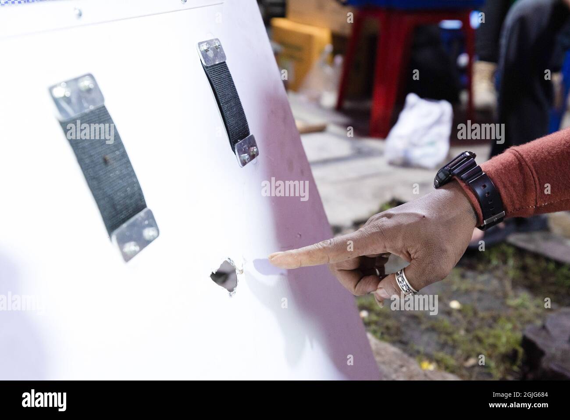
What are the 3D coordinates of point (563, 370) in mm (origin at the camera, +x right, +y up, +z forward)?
(802, -463, 1595)

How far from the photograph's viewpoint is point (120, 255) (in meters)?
0.62

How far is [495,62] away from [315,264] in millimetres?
3237

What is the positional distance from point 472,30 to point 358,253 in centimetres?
356

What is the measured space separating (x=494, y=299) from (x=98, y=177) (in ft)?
6.43

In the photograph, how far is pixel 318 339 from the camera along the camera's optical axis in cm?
102

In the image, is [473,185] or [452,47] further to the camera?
[452,47]

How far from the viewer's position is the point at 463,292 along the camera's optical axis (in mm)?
2252

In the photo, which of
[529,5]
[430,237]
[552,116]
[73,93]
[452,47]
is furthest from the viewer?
[452,47]

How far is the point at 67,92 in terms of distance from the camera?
568mm

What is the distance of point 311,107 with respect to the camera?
462cm

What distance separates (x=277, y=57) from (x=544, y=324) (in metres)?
3.68

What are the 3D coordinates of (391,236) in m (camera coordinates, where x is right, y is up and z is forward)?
(0.17, -0.04, 0.90)

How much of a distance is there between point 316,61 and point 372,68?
0.57m

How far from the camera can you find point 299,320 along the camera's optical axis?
97 centimetres

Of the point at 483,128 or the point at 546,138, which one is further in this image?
the point at 483,128

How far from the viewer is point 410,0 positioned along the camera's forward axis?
3.62 m

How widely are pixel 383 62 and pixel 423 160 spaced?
0.87 metres

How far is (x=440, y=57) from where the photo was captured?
14.5ft

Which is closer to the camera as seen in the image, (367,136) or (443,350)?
(443,350)

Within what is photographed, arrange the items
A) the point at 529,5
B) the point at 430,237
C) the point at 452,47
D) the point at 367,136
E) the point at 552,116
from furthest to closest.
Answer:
the point at 452,47 → the point at 367,136 → the point at 552,116 → the point at 529,5 → the point at 430,237

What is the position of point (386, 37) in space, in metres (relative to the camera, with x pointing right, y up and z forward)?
(0.69, 1.18, 3.78)

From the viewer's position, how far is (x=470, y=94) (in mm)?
4164
